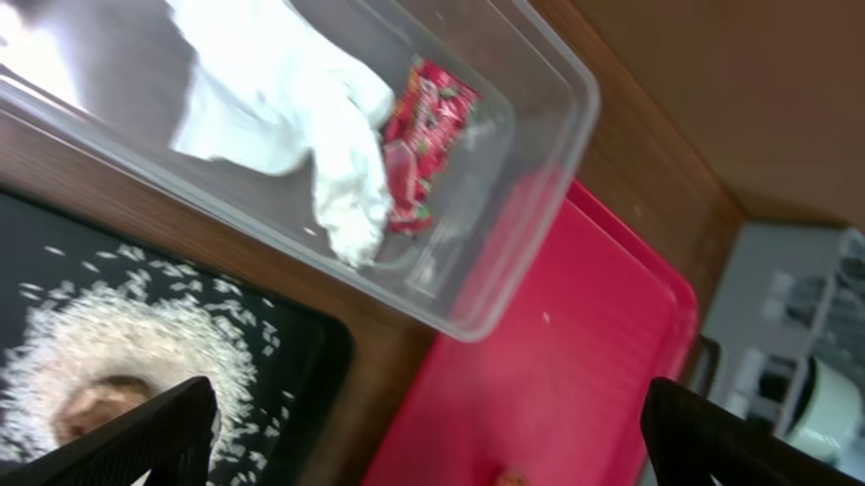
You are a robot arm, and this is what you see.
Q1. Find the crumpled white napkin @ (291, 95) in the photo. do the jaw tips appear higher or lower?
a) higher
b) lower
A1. b

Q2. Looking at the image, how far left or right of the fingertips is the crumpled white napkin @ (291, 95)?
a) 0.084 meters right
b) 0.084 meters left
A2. b

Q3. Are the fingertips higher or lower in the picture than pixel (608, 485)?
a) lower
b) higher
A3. b

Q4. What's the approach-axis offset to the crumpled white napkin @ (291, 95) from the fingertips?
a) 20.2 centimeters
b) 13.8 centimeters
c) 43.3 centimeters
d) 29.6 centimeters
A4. a

